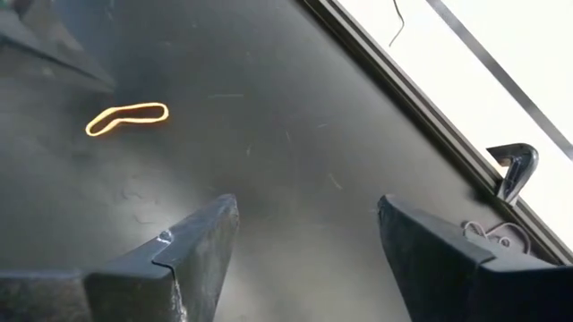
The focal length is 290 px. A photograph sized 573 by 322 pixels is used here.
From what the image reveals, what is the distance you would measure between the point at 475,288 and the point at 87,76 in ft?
1.182

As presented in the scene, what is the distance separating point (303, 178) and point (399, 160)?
4.70 inches

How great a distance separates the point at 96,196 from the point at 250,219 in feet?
0.499

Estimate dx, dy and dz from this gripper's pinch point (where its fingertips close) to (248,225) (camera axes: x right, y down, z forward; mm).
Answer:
(-50, 50, 195)

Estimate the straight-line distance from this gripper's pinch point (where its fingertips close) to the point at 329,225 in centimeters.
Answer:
22.1

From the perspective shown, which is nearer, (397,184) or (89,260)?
(89,260)

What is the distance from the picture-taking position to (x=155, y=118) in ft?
0.998

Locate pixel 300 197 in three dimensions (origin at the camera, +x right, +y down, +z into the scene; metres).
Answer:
(0.015, 0.040, 0.319)

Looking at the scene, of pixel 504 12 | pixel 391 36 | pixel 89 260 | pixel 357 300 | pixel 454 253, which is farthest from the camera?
pixel 504 12

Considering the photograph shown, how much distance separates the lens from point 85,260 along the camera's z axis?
274 millimetres

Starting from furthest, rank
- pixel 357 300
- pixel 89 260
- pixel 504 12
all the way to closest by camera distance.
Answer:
1. pixel 504 12
2. pixel 357 300
3. pixel 89 260

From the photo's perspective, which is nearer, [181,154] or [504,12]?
[181,154]

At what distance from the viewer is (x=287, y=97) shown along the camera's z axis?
33.3 cm

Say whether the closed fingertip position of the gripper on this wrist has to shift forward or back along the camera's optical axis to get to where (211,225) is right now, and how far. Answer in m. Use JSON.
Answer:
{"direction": "back", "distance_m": 0.032}

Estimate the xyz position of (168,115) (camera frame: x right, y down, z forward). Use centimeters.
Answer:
(-12.3, -4.7, 30.7)

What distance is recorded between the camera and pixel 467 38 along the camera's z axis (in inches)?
56.46

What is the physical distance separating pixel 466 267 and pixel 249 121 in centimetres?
27.9

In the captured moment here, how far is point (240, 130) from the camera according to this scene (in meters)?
0.318

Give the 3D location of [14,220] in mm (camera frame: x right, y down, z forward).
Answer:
(-252, 56, 269)

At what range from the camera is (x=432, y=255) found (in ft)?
0.241

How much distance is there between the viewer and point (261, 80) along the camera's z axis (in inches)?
13.01

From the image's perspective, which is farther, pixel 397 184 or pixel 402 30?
pixel 402 30

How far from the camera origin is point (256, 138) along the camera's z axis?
31.9 cm

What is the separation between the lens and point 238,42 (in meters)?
0.332

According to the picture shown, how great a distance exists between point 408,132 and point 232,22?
24.5 centimetres

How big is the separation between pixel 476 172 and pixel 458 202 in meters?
0.042

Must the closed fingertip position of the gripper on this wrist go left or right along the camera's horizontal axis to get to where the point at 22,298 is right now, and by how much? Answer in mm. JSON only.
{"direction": "left", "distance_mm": 42}
